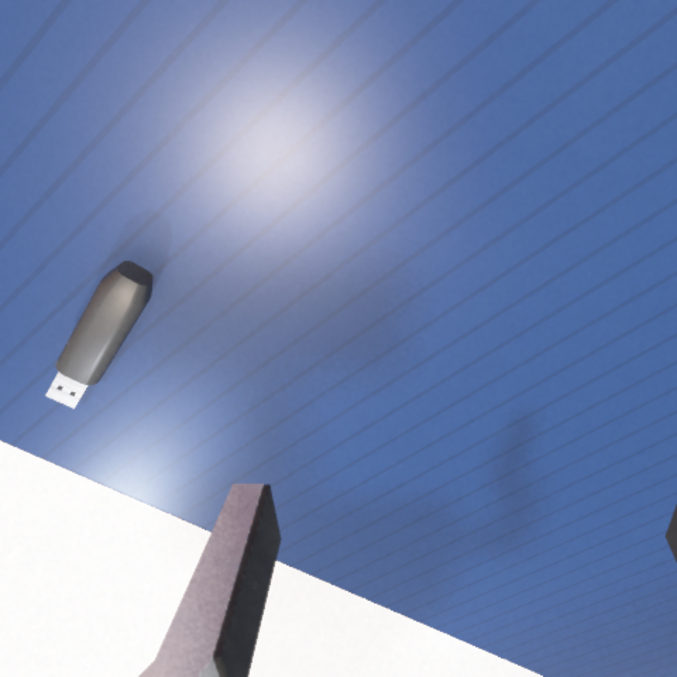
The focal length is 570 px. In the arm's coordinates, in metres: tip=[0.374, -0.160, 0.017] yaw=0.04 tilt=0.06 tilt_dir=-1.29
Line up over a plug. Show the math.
Plug: at (100, 330)
Where the gripper would land: (450, 297)
Offset right in the picture ≈ -0.091 m
Offset up in the picture ≈ -0.002 m
Picture right, in the arm's axes = (cos(yaw), sin(yaw)) = (cos(0.04), sin(0.04)) = (0.999, 0.040)
Picture up, in the arm's axes = (-sin(yaw), cos(yaw)) = (-0.040, 0.999)
Move = offset right * picture right + offset up * picture up = -0.091 * (0.999, 0.040) + (-0.002) * (-0.040, 0.999) = (-0.091, -0.006) m
Target = tip + move = (0.374, -0.160) + (-0.091, -0.006) = (0.283, -0.166) m
Distance to move = sqrt((-0.091)^2 + (-0.006)^2) = 0.091 m
Lined up already (within 0.02 m)? 0.091 >= 0.02, so no
